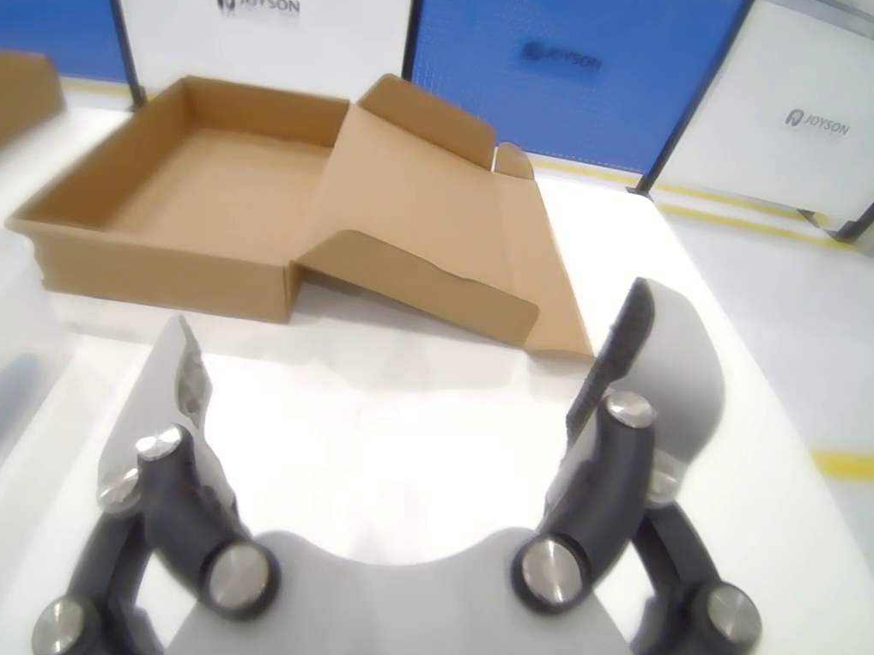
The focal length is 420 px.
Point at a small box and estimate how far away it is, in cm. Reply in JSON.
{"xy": [221, 191], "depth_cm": 45.6}
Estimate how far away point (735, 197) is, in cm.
253.4
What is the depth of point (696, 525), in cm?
27.3
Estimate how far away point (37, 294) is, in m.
0.251
